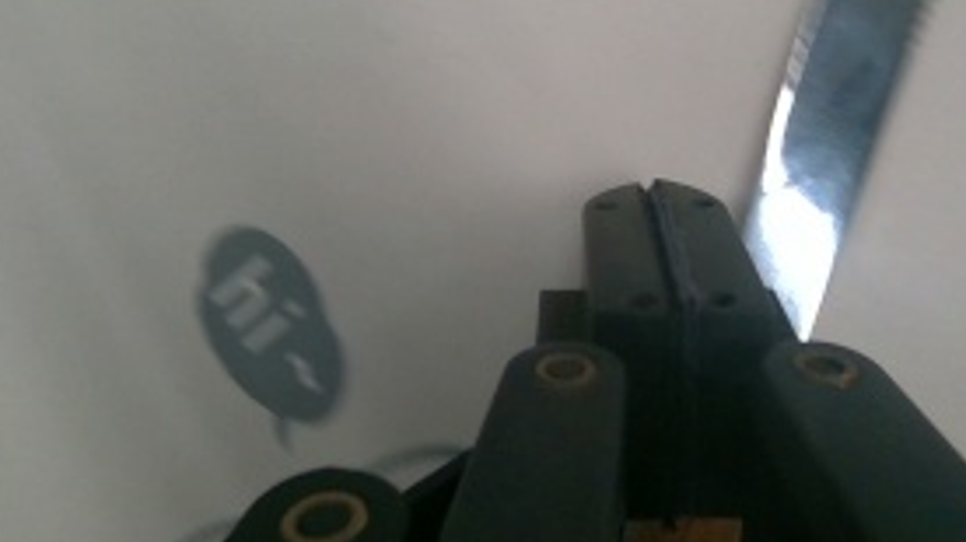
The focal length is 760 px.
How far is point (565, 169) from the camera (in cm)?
11.7
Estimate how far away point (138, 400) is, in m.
0.116
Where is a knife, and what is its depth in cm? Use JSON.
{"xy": [852, 82], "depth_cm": 11.6}
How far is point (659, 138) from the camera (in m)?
0.116
